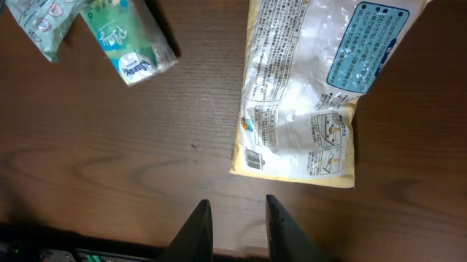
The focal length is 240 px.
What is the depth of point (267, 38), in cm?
17.3
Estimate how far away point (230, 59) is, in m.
0.228
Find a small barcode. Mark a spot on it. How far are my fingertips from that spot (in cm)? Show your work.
Where the fingertips would meet: at (230, 216), depth ≈ 9.5 cm
Small barcode: at (254, 158), depth ≈ 23.3 cm
Ahead = object depth − fingertip depth = 23.3 − 9.5 = 13.8 cm
Right of the fingertips ≈ 2.3 cm
Down from the fingertips ≈ -0.7 cm
Straight-line distance = √(ahead² + right² + down²) = √(13.8² + 2.3² + (-0.7)²) = 14.0 cm
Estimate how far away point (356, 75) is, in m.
0.173
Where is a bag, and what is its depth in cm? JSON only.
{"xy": [306, 94], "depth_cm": 19.1}
